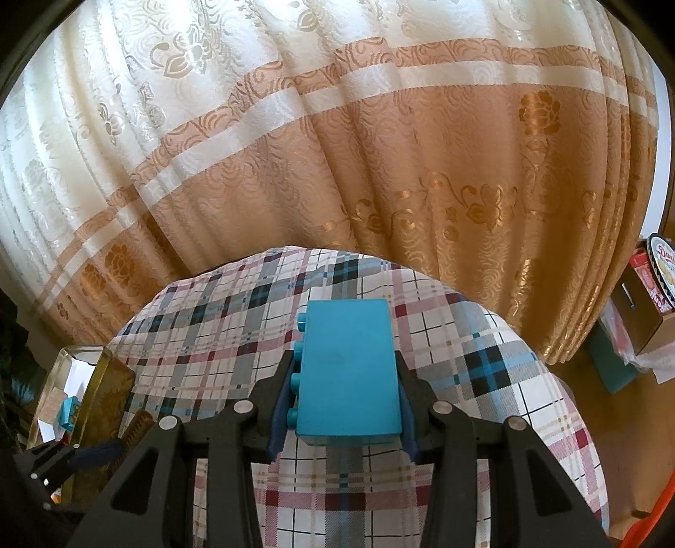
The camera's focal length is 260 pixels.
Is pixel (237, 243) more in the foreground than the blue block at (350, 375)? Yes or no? No.
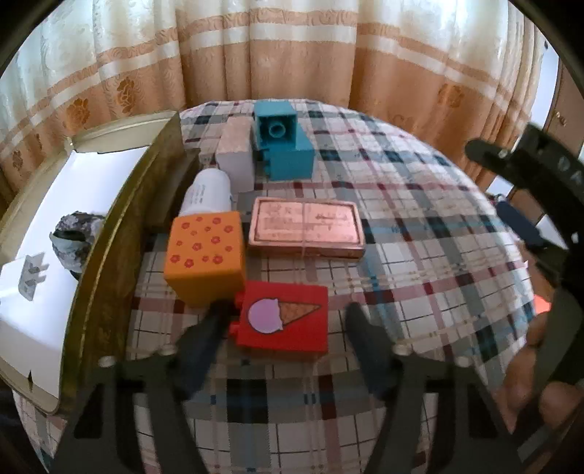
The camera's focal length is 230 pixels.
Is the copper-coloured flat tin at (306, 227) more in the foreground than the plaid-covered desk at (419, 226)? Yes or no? Yes.
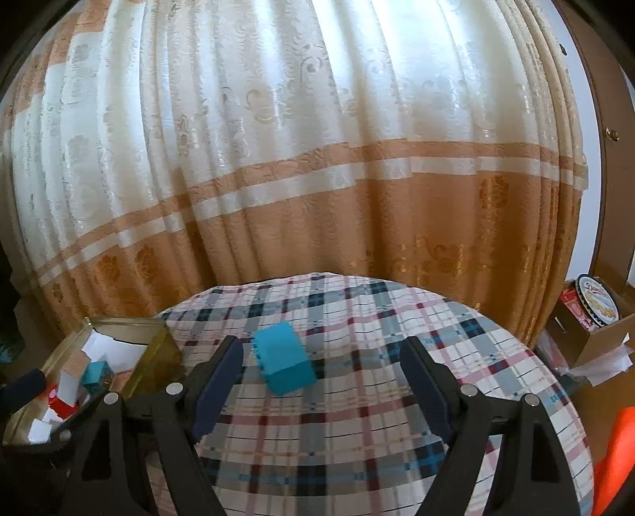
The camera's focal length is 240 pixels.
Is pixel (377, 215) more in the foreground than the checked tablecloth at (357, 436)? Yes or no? No.
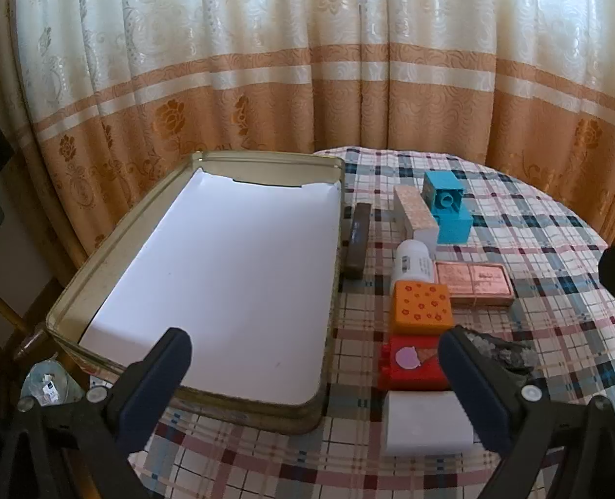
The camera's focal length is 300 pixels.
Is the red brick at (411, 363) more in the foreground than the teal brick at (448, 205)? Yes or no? Yes.
